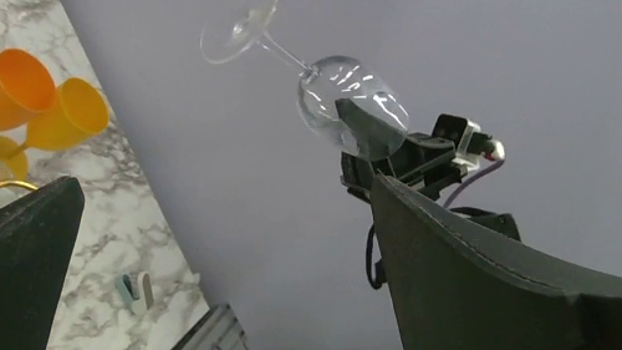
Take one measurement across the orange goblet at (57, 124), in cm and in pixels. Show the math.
Real size ≈ 17.4 cm
Opposite edges: (5, 164), (100, 93)
Size in the image = √((100 - 5)² + (164 - 93)²) = 119 px
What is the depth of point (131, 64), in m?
0.997
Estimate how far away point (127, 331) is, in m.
0.735
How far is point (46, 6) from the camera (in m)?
0.948
